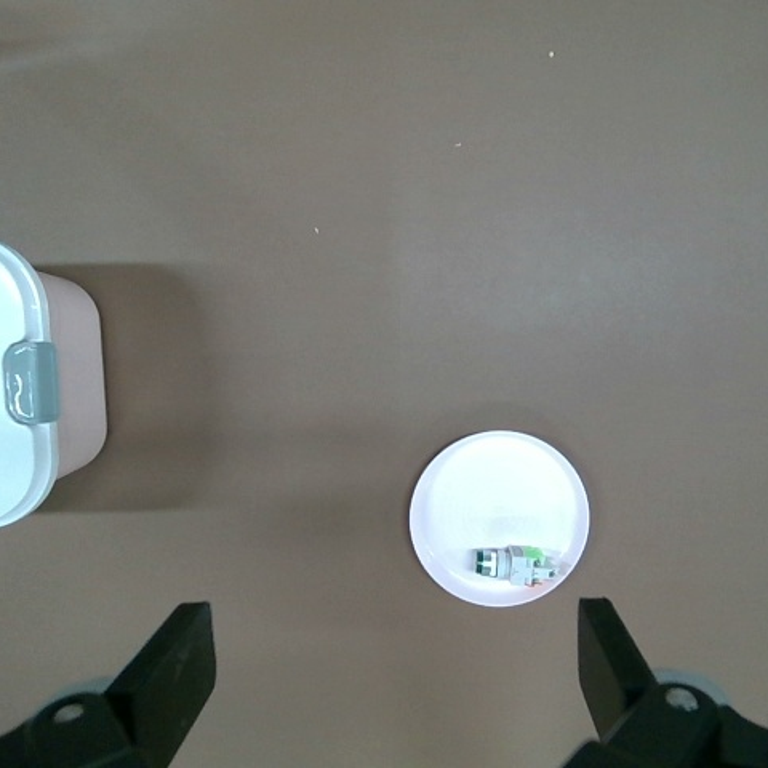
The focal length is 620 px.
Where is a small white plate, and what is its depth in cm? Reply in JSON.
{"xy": [500, 488], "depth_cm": 64.2}
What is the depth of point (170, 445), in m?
0.644
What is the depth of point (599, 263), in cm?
62.8
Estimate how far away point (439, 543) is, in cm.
64.6
